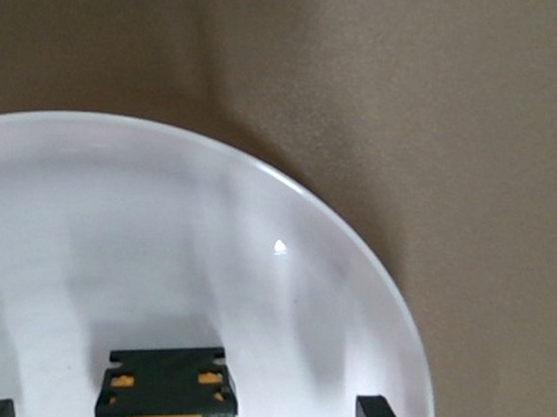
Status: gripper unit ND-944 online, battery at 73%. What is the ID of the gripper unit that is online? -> ND-944
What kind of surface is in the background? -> It is a plain brown or tan surface.
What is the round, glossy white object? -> A plate
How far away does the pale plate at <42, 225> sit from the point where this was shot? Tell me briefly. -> The range from the camera to the pale plate at <42, 225> is 13.8 centimetres.
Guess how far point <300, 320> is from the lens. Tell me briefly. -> In this image, the depth of point <300, 320> is roughly 15.4 centimetres.
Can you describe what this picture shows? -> Part of a shiny white plate rests on a plain brown surface, with black gripper parts, one with orange markings, at the bottom edge.
